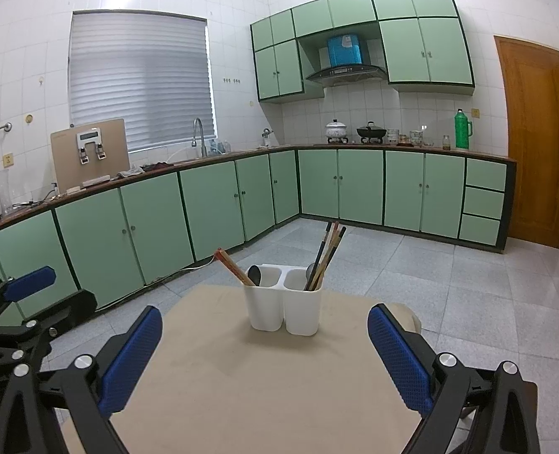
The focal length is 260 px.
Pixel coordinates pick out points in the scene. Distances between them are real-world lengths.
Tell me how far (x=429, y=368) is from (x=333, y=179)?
246.6 cm

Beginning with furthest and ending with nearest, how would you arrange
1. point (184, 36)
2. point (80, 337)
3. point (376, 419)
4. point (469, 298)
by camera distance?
point (184, 36) > point (469, 298) > point (80, 337) > point (376, 419)

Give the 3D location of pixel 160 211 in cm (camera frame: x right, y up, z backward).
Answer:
(-76.7, 10.5, -153.9)

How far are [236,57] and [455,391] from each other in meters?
3.107

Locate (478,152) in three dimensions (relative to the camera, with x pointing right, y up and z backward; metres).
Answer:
(1.808, 0.680, -1.723)

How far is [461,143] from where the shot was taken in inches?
62.81

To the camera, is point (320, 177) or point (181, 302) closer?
point (181, 302)

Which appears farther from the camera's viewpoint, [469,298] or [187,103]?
[187,103]

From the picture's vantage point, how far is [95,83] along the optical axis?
1380 mm

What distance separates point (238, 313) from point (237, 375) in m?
0.180

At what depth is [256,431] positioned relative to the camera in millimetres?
283

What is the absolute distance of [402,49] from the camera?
63.90 inches

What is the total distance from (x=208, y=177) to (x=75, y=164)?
0.958 meters

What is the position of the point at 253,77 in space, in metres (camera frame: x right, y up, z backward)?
(-0.278, 1.772, -2.662)

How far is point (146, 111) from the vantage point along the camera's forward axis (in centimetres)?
180.6

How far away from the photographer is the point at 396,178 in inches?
80.01

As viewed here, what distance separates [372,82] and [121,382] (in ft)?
9.688

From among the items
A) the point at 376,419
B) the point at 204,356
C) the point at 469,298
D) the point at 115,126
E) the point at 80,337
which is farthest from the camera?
the point at 115,126

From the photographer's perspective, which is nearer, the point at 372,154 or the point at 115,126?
the point at 115,126

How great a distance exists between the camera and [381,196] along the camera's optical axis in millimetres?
2178

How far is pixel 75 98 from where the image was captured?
50.95 inches

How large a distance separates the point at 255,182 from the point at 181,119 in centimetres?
92.0

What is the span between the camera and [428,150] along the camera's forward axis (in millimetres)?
1757
